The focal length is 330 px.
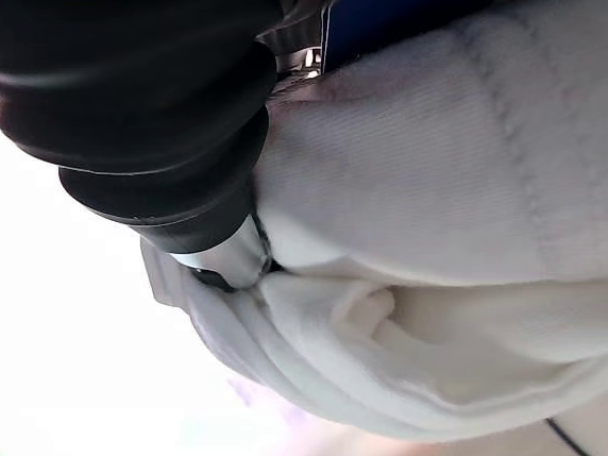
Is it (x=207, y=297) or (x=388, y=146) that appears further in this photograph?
(x=207, y=297)

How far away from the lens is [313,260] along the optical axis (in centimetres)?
7.9

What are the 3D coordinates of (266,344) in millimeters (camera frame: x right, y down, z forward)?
(-10, 33, 94)

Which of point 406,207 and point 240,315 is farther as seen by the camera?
point 240,315

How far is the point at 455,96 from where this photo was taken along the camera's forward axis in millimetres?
67

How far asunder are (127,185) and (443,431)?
0.095m

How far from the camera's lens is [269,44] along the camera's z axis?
73mm

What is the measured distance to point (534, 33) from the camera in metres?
0.073

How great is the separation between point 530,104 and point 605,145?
0.70 inches

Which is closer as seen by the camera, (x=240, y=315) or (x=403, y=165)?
(x=403, y=165)

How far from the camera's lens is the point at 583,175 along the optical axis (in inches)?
2.83

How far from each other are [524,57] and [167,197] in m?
0.078

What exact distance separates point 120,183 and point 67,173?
1.1 cm

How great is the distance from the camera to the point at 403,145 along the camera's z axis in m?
0.064

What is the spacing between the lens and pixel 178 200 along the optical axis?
0.199ft

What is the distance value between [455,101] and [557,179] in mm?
28

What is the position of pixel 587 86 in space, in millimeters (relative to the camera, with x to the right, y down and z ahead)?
(59, -29, 71)

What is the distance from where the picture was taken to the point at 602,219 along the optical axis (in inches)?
2.87

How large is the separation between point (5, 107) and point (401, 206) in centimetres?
7.1

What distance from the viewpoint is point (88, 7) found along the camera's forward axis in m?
0.040

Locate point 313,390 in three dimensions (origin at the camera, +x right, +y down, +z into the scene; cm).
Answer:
(0.3, 4.6, 9.4)
